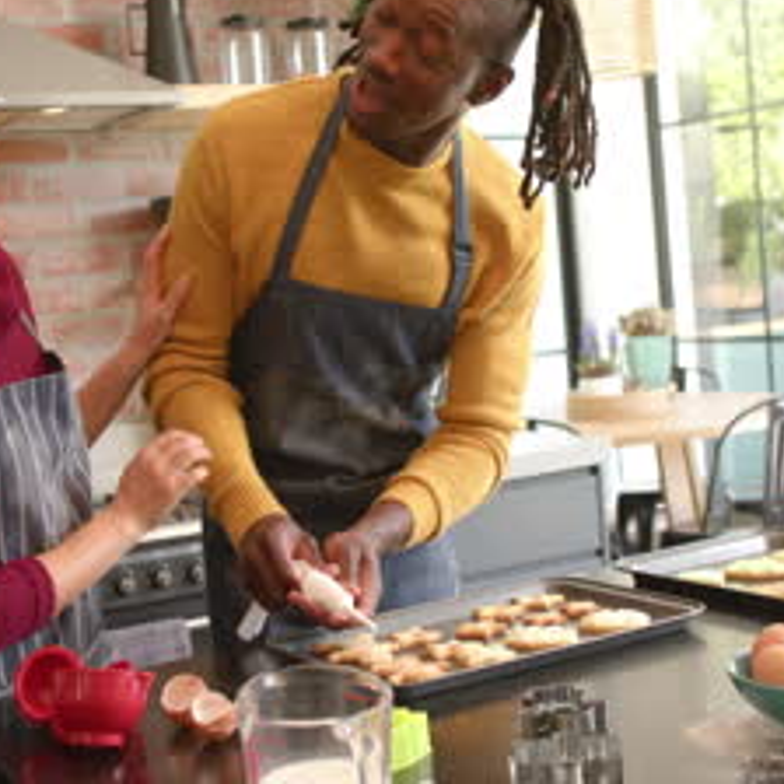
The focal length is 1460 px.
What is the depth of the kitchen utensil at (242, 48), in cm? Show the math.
Endpoints: (244, 14), (244, 85)
Real span: about 16.0 cm
Span in pixels = 85 - 14 = 71 px
Distance from the camera = focal length * real span / span in pixels = 1460 * 16.0 / 71 = 329.0 cm
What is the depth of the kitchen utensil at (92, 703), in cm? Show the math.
Endpoints: (14, 684), (144, 714)
Real span: about 9.9 cm
Span in pixels = sqrt((144 - 14)^2 + (714 - 684)^2) = 133 px
Distance from the camera = focal length * real span / span in pixels = 1460 * 9.9 / 133 = 108.7 cm
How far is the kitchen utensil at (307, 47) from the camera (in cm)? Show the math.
Endpoints: (307, 16), (307, 76)
Real span: about 13.6 cm
Span in pixels = 76 - 16 = 60 px
Distance from the camera = focal length * real span / span in pixels = 1460 * 13.6 / 60 = 330.9 cm
